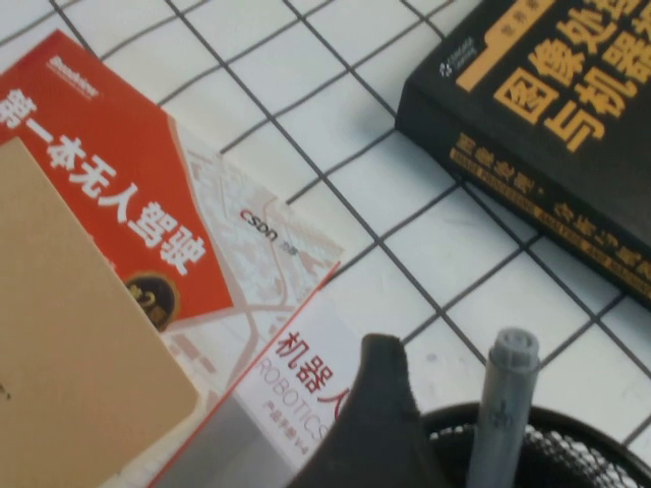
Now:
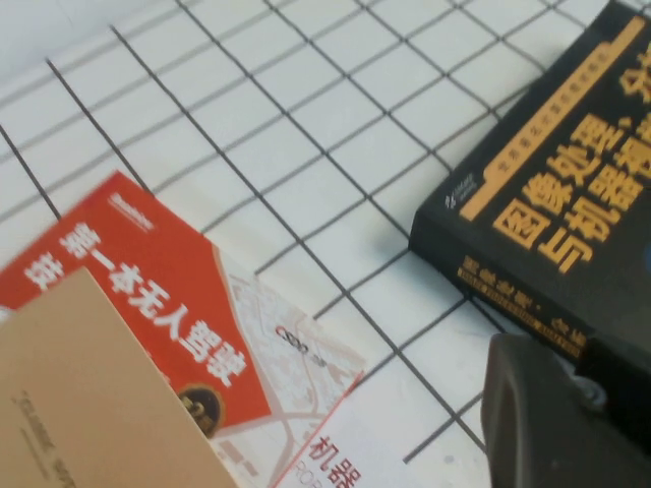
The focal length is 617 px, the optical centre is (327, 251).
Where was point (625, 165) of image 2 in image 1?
[644, 32]
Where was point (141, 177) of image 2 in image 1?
[87, 40]
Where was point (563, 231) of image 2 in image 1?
[572, 105]
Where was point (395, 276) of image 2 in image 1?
[378, 158]
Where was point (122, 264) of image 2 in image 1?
[62, 137]
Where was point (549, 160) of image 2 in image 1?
[559, 24]
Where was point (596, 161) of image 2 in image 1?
[612, 26]
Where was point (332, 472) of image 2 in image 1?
[301, 370]
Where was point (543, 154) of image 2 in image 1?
[553, 17]
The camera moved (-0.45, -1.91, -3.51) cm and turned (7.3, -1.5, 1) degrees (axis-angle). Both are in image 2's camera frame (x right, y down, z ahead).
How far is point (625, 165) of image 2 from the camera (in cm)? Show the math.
Match in image 1: (644, 32)
Lens distortion: small
With the camera's turn undone = (644, 32) rotated by (-7.3, 1.5, -1) degrees = (649, 109)
Shift in y = 109 − 165 = -56 px
Pixels from centre = 109 − 251 = -142 px
Depth = (focal length × move down − pixels from centre × move ahead) / shift = (617 × (-1.91) − (-142) × (-3.51)) / (-56) = (-1178.47 − 498.42) / (-56) = -1676.89 / (-56) = 29.9 cm
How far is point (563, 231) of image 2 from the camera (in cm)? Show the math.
Match in image 1: (572, 105)
Lens distortion: small
With the camera's turn undone = (572, 105) rotated by (-7.3, 1.5, -1) degrees = (583, 181)
Shift in y = 181 − 231 = -50 px
Pixels from centre = 181 − 251 = -70 px
Depth = (focal length × move down − pixels from centre × move ahead) / shift = (617 × (-1.91) − (-70) × (-3.51)) / (-50) = (-1178.47 − 245.7) / (-50) = -1424.17 / (-50) = 28.5 cm
